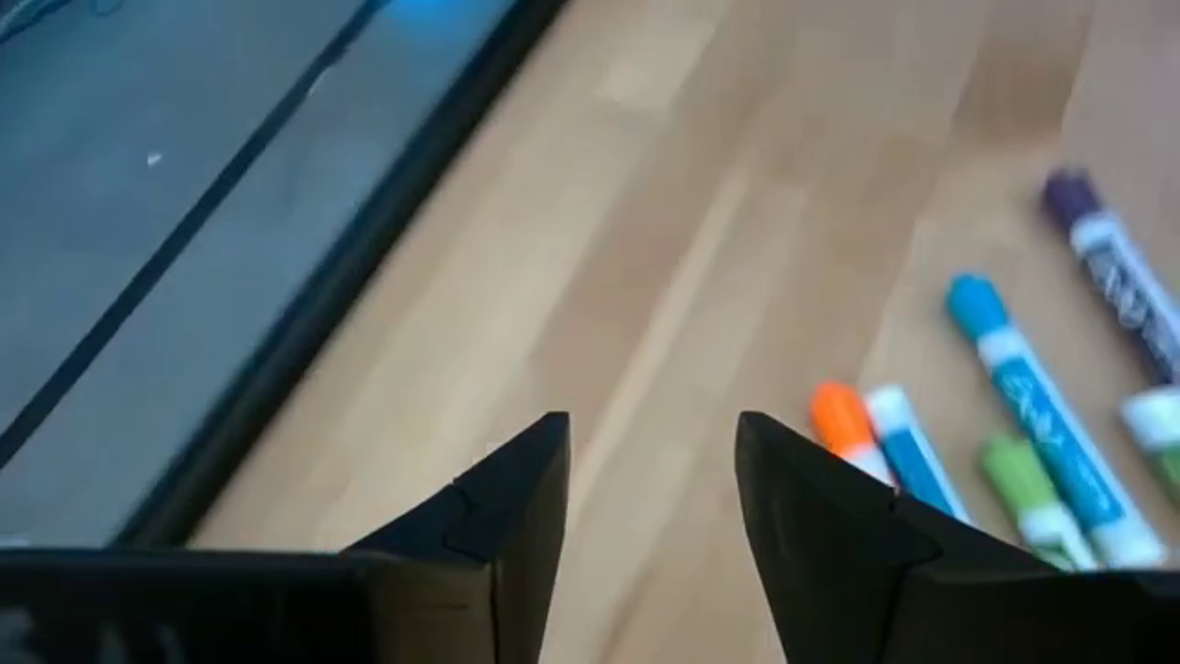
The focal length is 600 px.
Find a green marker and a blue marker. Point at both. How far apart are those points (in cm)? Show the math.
Green marker: pixel (1014, 469), depth ~ 21.9 cm
Blue marker: pixel (1129, 545), depth ~ 20.5 cm
Difference across the image ~ 3.7 cm
Depth difference = 21.9 - 20.5 = 1.4 cm
Total distance = sqrt(difference across the image**2 + depth difference**2) = sqrt(3.7**2 + 1.4**2) = 4.0 cm
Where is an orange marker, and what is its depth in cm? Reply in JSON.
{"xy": [837, 404], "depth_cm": 23.8}
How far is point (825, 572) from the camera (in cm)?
7.2
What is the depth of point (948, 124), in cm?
30.6
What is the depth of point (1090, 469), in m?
0.213
